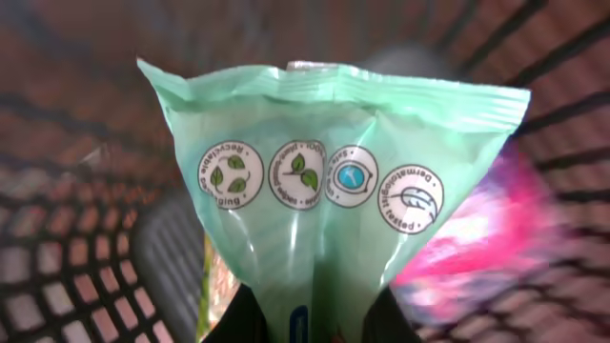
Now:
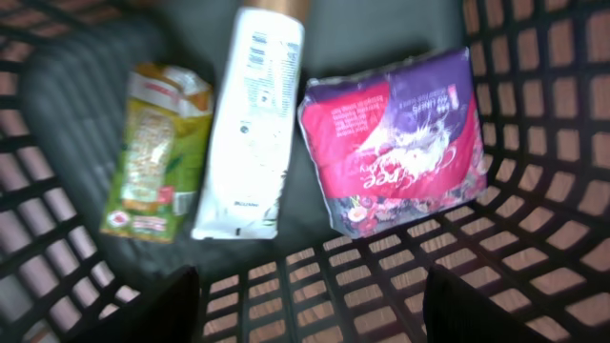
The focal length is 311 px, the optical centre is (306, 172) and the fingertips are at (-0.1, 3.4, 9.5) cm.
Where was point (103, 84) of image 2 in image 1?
[188, 227]
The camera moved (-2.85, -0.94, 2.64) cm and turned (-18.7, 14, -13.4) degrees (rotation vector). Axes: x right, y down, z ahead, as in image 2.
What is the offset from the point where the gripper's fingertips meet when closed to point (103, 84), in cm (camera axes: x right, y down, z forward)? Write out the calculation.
Match in image 1: (188, 227)
Lens distortion: small, but the shift is too small to rely on once the turn is undone
Depth ≈ 24.5 cm
Right of the camera ≈ -16.2 cm
Down from the camera ≈ -7.0 cm
From the fingertips = (right, down, depth) - fingertips = (-16.2, -7.0, 24.5) - (-0.1, 3.4, 9.5) = (-16.1, -10.4, 15.0) cm
Would closing now pinch that exact spot? no
